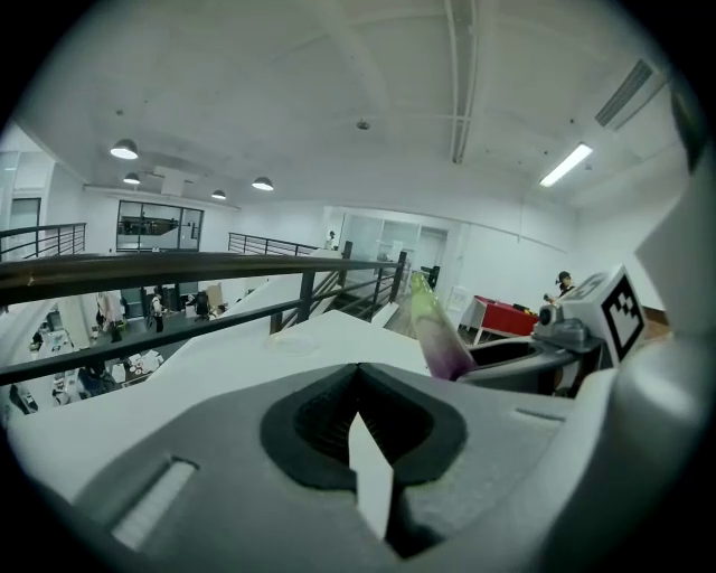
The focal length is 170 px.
I'd like to know which is nearer the camera: the plate near (x=292, y=339) or the eggplant near (x=440, y=337). -> the eggplant
Depth to pixel (x=453, y=209), please. -> 3.11 meters
For this image, determine the depth of pixel (x=498, y=284). -> 2.92 meters
So how far away from us is pixel (x=369, y=150) in this picture? -> 3.45 meters
Which is nearer to the camera, would you say: pixel (x=283, y=340) or pixel (x=454, y=215)? -> pixel (x=283, y=340)
Work out how far pixel (x=406, y=188) is from the camera's viewpoint. -> 3.42 meters
please estimate depth for pixel (x=491, y=235) -> 2.90 meters
